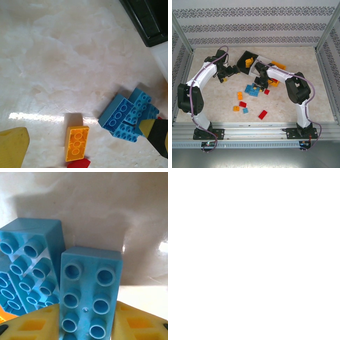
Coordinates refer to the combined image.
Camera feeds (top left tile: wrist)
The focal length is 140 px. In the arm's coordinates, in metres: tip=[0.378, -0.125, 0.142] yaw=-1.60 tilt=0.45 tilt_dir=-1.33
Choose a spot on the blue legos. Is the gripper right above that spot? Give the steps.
Blue legos: at (129, 117)
Spot straight below the gripper: (61, 82)
Offset right in the picture: about 0.111 m
Offset up in the picture: about -0.075 m
Picture right, in the arm's axes = (cos(yaw), sin(yaw)) = (cos(-1.60), sin(-1.60)) = (-0.029, -1.000)
Picture up, in the arm's axes = (-sin(yaw), cos(yaw)) = (1.000, -0.029)
Move = offset right * picture right + offset up * picture up = 0.111 * (-0.029, -1.000) + (-0.075) * (1.000, -0.029) = (-0.078, -0.109) m
New position = tip + move = (0.378, -0.125) + (-0.078, -0.109) = (0.300, -0.234) m
Length of the move = sqrt((-0.078)^2 + (-0.109)^2) = 0.134 m
Lined up (within 0.02 m)? 0.134 >= 0.02, so no
